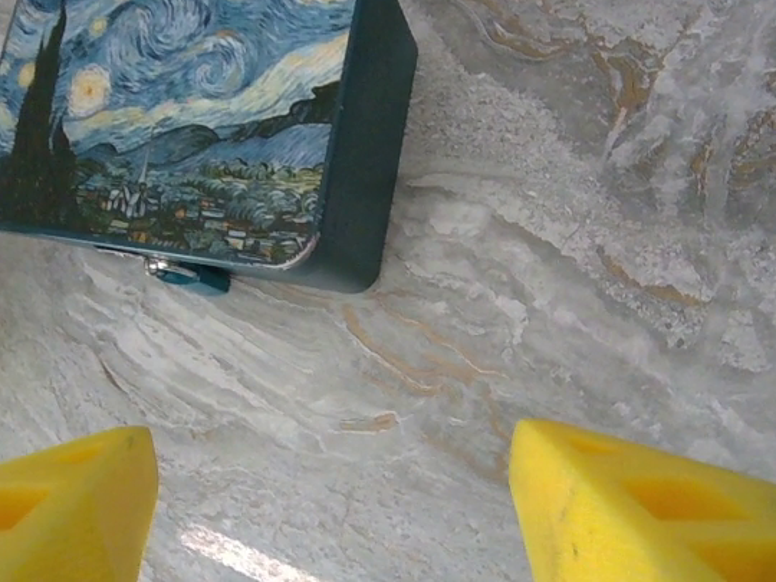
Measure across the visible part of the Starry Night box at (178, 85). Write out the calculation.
Real size: about 18.4 cm
Endpoints: (2, 55), (405, 124)
Apparent size = sqrt((405 - 2)^2 + (124 - 55)^2) = 409 px
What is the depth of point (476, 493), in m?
0.209
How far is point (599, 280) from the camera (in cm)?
20.9
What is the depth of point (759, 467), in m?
0.179
